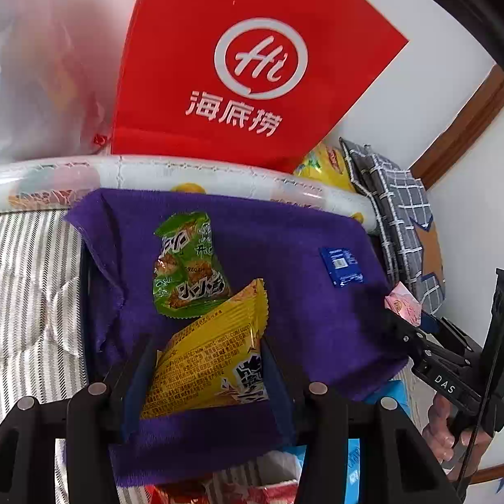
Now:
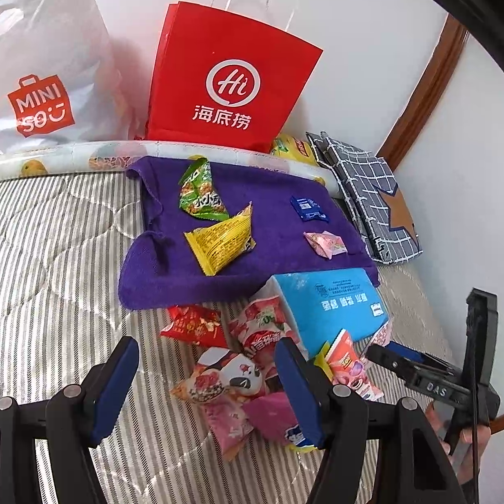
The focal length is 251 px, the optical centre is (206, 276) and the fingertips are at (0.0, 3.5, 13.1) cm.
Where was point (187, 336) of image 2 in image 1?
out of view
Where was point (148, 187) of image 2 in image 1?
[97, 259]
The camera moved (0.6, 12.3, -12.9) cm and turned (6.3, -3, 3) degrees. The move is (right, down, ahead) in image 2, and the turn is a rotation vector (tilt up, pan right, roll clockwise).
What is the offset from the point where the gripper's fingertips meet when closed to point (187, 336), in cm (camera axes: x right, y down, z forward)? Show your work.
Same point in image 1: out of view, so can't triangulate
Estimated depth ≈ 19.6 cm
Right of the camera = (x - centre x) × depth / focal length = (187 - 206) × 19.6 / 251 = -1.5 cm
Down from the camera = (y - centre y) × depth / focal length = (336 - 276) × 19.6 / 251 = 4.7 cm
Offset = (right, down, depth) - fingertips = (-1.5, 4.7, 19.6) - (0.0, 3.5, 13.1) = (-1.5, 1.2, 6.5) cm
Would the fingertips close on that exact spot? no
